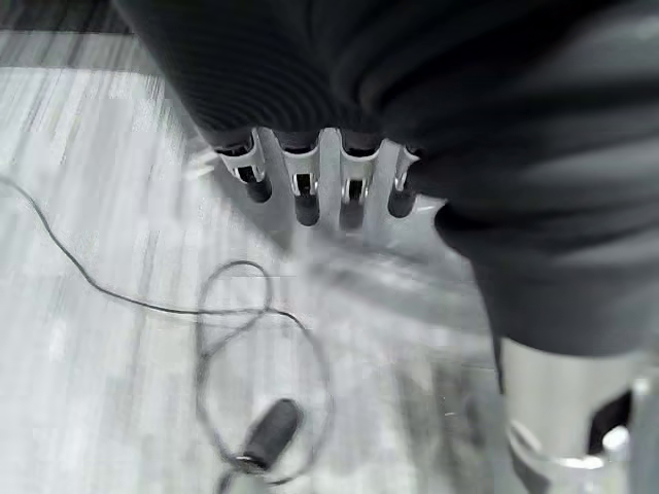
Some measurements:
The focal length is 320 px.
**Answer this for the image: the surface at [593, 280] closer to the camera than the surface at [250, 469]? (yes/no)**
Yes

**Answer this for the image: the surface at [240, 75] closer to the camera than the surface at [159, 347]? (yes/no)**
Yes

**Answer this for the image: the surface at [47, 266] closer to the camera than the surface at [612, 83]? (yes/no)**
No

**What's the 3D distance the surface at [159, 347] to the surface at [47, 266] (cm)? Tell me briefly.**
My estimate is 26.6 centimeters.

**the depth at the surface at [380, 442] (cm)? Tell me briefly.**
53.3 centimeters.

